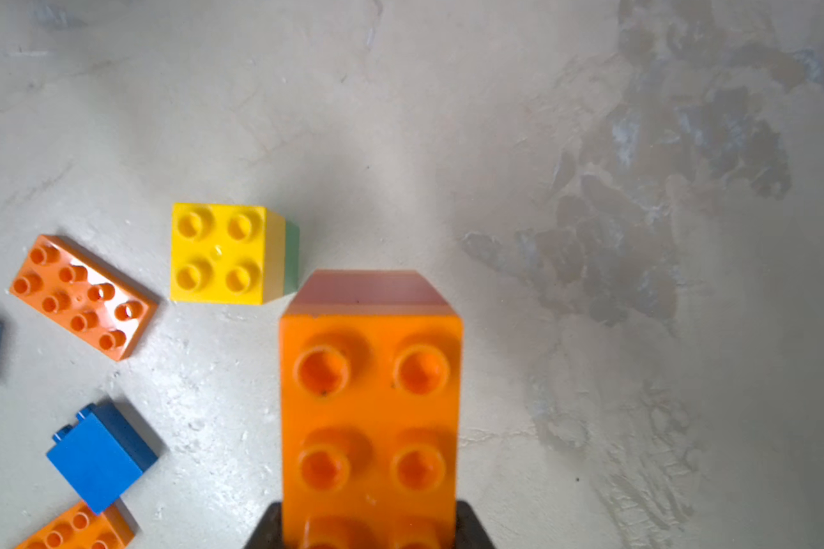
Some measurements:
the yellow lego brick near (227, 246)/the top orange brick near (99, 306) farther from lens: the top orange brick
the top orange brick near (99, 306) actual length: 6.4 centimeters
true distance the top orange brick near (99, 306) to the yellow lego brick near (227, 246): 11.2 centimeters
